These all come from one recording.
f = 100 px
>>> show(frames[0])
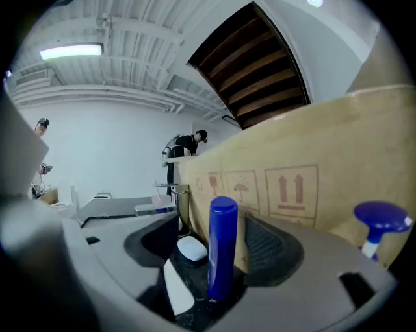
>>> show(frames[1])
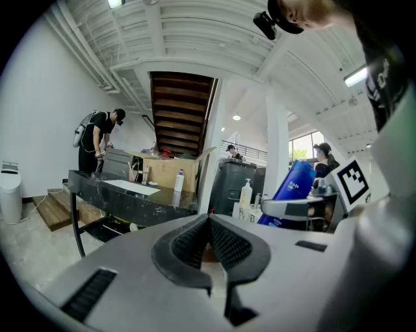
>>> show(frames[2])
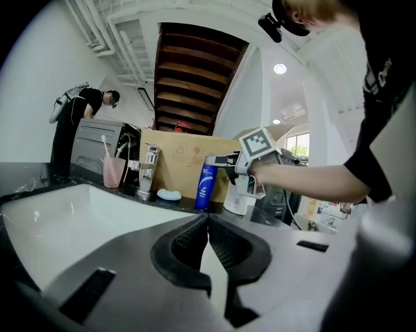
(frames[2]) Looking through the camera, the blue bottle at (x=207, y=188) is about 335 mm away.
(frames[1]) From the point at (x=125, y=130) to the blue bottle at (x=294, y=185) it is 4100 mm.
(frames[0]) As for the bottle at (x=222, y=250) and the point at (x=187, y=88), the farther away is the point at (x=187, y=88).
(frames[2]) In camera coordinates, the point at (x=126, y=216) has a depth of 186 mm.
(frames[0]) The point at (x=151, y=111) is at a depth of 2103 mm.
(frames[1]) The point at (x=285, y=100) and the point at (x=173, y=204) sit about 2252 mm from each other.
